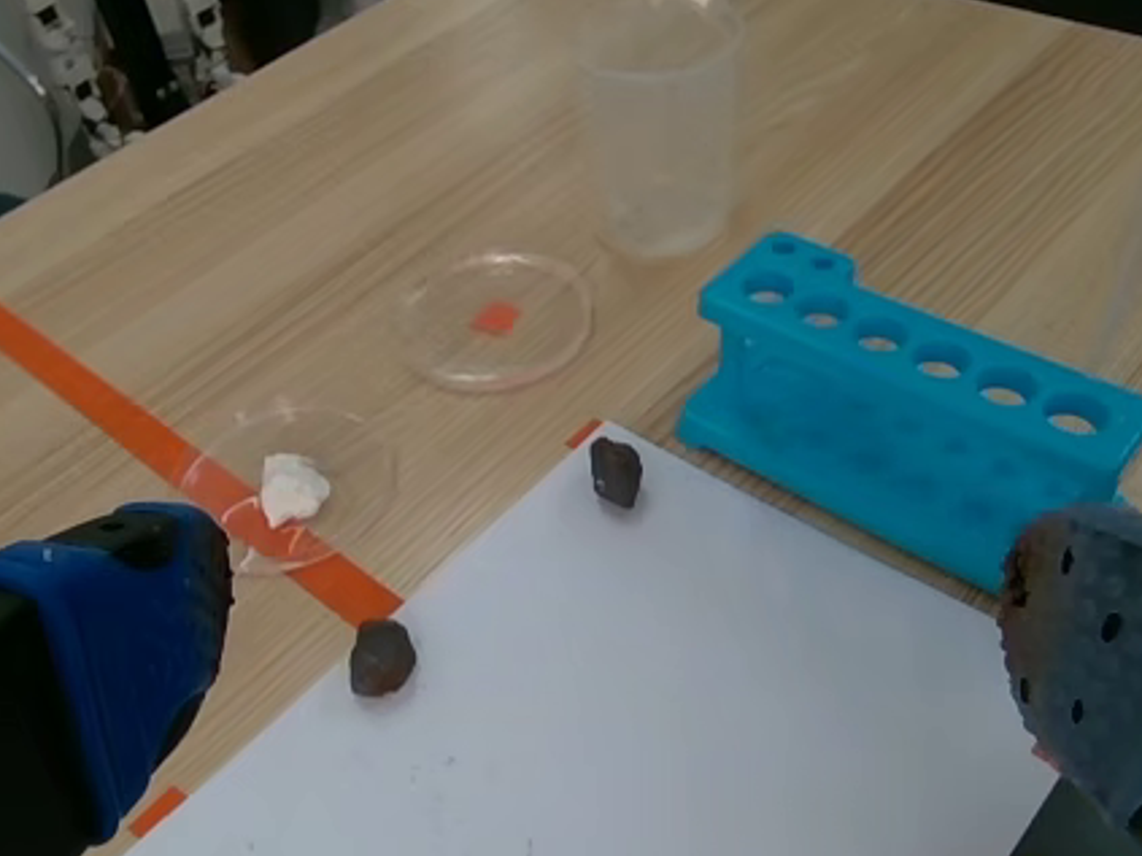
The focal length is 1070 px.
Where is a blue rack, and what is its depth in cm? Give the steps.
Position in the image: (924, 428)
Opposite edges: (852, 521), (945, 323)
Apparent size = sqrt((945 - 852)**2 + (521 - 323)**2) = 219 px
Actual size ~ 7.4 cm
Depth = focal length * actual size / apparent size = 1070 * 7.4 / 219 = 36.2 cm
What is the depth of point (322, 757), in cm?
35.4
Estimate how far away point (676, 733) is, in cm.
34.7
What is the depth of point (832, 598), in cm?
37.3
